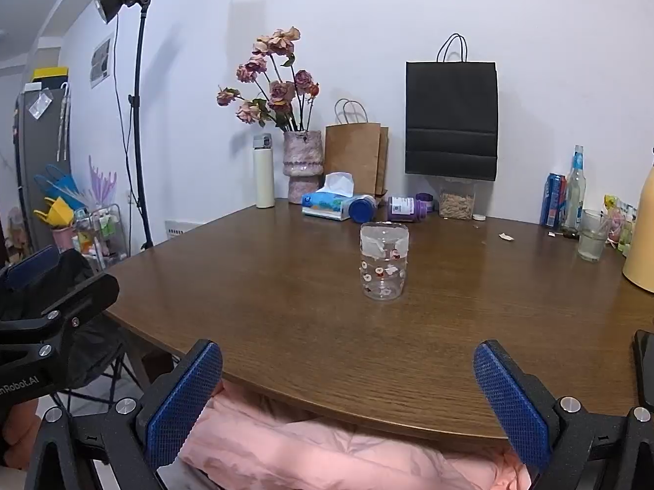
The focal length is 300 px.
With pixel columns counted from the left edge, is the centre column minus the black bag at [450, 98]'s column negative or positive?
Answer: negative
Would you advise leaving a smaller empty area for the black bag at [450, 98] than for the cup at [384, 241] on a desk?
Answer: no
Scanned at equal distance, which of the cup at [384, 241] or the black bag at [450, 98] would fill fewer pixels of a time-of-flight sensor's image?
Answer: the cup
